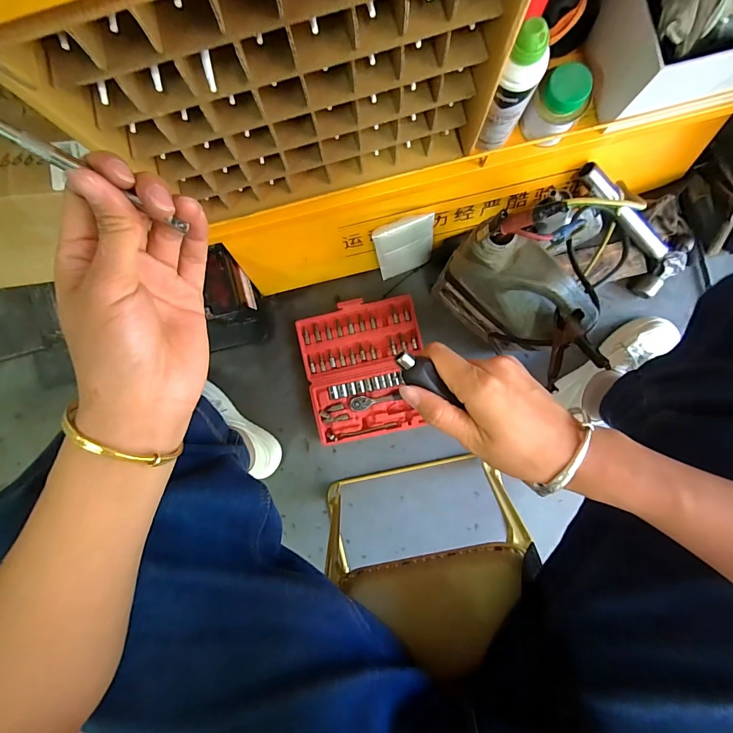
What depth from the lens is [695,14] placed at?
1.157 ft

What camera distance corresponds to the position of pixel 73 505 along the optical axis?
192 mm

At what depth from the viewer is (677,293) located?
2.423 ft

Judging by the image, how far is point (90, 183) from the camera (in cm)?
16.3

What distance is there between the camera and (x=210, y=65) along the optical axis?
11.82 inches

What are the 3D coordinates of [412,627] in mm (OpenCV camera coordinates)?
(52, 296, 425)

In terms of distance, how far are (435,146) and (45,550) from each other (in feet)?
1.757

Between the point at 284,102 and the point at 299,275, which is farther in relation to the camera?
the point at 299,275

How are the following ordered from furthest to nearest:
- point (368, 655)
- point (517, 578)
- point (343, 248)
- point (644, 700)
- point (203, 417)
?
point (343, 248) → point (203, 417) → point (517, 578) → point (368, 655) → point (644, 700)

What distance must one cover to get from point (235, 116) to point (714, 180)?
814mm

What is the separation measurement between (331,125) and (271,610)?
0.476 m

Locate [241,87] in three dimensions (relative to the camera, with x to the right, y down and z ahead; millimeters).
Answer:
(-107, -240, 321)

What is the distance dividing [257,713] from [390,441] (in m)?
0.507

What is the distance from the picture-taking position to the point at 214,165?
1.367 feet

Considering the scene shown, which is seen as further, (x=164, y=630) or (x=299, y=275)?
(x=299, y=275)

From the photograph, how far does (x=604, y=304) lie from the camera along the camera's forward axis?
734 mm

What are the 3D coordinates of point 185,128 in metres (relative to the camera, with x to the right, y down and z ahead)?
(-0.174, -0.229, 0.360)

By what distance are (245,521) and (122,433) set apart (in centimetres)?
21.8

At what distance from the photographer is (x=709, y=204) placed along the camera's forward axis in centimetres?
73.1

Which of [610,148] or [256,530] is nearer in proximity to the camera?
[256,530]

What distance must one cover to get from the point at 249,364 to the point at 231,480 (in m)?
0.441

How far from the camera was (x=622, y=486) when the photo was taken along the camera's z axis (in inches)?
8.84

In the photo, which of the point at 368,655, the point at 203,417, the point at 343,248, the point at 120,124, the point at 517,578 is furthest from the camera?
the point at 343,248
